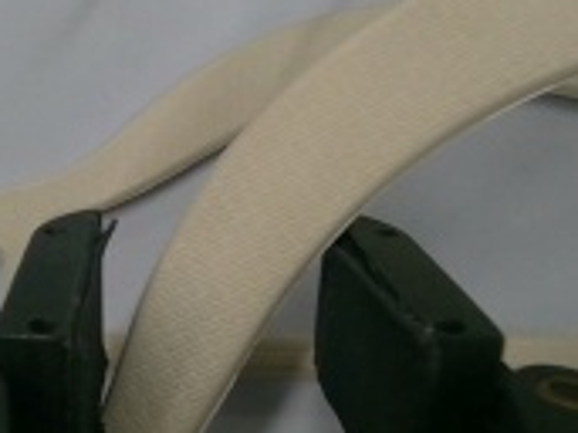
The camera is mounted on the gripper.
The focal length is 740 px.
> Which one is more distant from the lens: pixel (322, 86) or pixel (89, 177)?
Pixel (89, 177).
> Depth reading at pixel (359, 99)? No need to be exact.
8 cm.
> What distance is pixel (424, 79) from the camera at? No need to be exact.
8 cm.
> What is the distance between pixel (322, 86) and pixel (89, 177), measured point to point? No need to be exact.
7 cm.
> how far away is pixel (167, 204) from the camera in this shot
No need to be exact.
13 cm.
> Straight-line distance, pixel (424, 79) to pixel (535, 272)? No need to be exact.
6 cm.
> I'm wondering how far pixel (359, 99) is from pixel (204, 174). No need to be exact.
6 cm.
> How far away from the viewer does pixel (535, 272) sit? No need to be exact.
13 cm.
